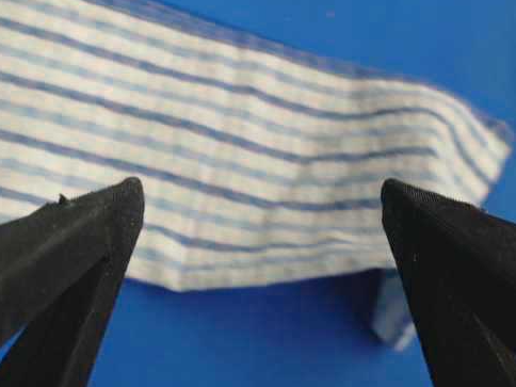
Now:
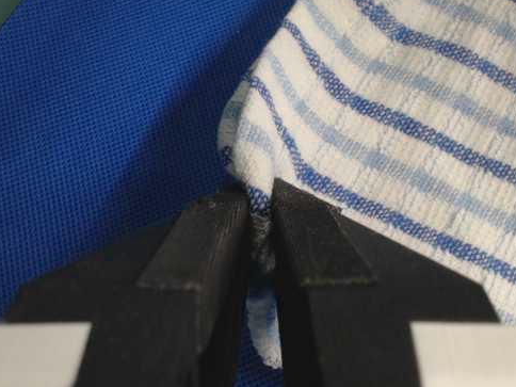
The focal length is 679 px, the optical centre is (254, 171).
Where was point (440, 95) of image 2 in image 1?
out of view
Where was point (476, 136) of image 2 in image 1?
out of view
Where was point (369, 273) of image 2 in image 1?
on the gripper
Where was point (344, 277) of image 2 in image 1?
on the gripper
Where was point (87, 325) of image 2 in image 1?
on the gripper
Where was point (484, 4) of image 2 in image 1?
out of view
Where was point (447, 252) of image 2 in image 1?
out of view
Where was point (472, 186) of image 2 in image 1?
out of view
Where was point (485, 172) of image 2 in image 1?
out of view
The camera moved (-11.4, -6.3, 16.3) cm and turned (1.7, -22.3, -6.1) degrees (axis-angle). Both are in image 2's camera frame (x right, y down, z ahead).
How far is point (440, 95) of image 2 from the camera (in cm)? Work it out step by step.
In image 1: out of view, so can't triangulate
Estimated depth ~ 18.9 cm
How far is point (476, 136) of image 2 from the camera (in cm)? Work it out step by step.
In image 1: out of view, so can't triangulate
Estimated depth ~ 18.5 cm
